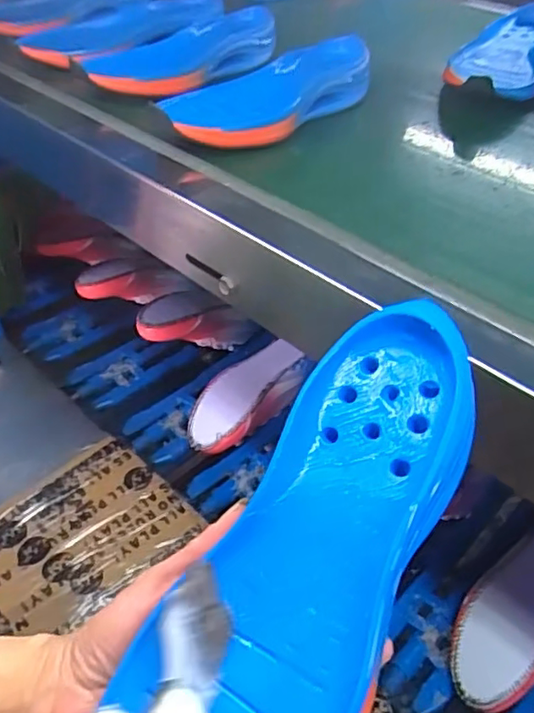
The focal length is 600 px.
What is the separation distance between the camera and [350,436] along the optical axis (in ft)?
0.95

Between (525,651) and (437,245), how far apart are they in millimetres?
405

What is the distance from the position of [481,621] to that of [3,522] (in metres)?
0.52

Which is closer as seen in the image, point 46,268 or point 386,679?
point 386,679

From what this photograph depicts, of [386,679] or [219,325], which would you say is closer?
[386,679]

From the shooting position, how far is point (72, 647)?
0.941 ft

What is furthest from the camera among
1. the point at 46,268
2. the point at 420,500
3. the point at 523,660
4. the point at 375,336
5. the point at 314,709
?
the point at 46,268

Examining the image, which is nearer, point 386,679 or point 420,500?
point 420,500

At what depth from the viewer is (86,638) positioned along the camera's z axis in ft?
0.94

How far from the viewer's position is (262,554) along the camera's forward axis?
27.7 cm

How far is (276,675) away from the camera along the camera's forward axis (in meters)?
0.26

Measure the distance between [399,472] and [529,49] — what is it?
1.966 feet

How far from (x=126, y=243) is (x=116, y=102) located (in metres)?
0.45

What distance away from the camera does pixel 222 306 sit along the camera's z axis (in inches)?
34.73

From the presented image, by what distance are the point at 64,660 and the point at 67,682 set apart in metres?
0.01

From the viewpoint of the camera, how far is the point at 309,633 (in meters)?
0.26

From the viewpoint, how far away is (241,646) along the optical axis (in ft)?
0.87

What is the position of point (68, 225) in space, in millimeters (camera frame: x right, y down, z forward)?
(-326, -214, 1000)

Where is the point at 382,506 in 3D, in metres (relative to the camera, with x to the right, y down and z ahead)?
(0.052, 0.068, 0.272)

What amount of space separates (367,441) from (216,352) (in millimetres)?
650

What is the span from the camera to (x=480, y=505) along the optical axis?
2.279 ft

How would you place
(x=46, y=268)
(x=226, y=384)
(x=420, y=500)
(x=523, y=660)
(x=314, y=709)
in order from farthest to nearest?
1. (x=46, y=268)
2. (x=226, y=384)
3. (x=523, y=660)
4. (x=420, y=500)
5. (x=314, y=709)

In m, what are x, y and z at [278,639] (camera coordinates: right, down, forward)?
(0.005, 0.122, 0.262)
